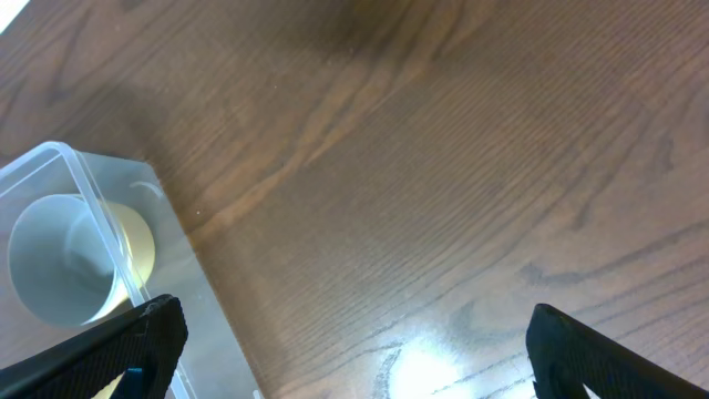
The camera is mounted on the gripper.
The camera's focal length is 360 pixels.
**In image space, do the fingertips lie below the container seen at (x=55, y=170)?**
yes

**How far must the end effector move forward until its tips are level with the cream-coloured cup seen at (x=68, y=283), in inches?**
8.4

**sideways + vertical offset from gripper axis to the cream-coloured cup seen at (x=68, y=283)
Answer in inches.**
left: 11.2 and down: 6.0

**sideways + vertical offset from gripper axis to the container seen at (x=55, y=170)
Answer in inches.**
left: 10.0 and down: 1.3

